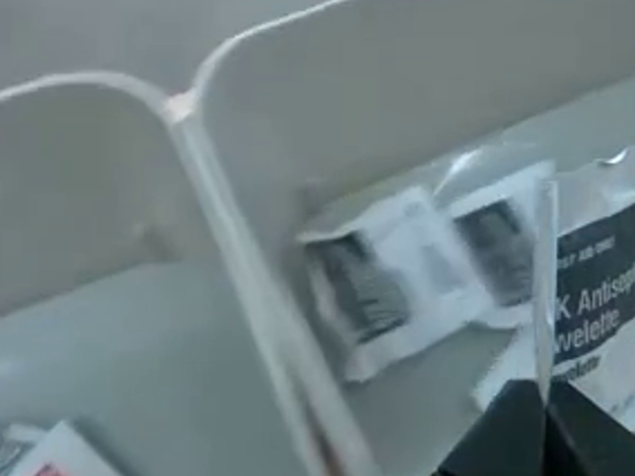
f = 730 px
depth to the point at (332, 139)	217 mm
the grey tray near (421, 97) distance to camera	219 mm
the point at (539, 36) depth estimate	218 mm
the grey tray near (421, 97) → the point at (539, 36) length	41 mm
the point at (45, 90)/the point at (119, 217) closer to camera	the point at (45, 90)
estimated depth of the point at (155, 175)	201 mm
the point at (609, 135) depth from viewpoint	244 mm
